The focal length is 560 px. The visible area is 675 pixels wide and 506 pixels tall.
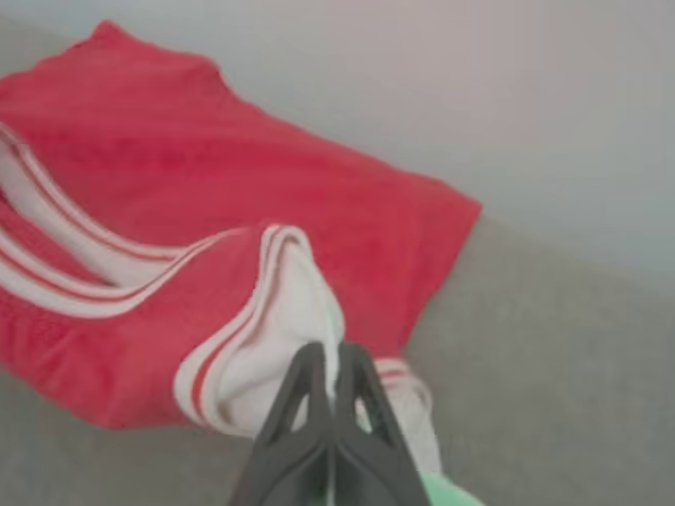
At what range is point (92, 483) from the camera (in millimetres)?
215

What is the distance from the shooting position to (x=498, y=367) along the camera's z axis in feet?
0.87

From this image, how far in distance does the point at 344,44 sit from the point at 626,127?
235 mm

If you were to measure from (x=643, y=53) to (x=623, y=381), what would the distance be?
232 mm

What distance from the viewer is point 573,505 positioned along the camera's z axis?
0.724 feet

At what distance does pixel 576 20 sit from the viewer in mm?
390

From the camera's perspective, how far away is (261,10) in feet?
1.70

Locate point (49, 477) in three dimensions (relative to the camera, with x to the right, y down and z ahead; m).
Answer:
(-0.117, 0.091, 0.217)

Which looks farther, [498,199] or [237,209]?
[498,199]

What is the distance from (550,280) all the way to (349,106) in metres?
0.29

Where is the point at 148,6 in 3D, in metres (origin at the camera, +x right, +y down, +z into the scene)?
(-0.192, -0.249, 0.586)

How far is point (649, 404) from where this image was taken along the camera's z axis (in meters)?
0.26

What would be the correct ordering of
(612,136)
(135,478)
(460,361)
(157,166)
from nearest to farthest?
(135,478)
(460,361)
(157,166)
(612,136)

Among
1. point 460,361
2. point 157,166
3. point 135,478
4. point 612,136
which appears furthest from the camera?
point 612,136

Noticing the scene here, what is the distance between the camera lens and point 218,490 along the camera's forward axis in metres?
0.21

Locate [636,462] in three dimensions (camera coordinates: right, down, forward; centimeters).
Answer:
(13.0, 9.0, 23.6)

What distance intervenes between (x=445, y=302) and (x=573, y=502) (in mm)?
111

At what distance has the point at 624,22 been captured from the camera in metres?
0.38

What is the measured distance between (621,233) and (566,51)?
0.16 meters

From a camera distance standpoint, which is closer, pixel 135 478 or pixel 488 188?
pixel 135 478

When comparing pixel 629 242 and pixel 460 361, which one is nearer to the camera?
pixel 460 361

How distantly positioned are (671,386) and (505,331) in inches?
3.23

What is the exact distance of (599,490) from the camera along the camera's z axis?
22.6cm
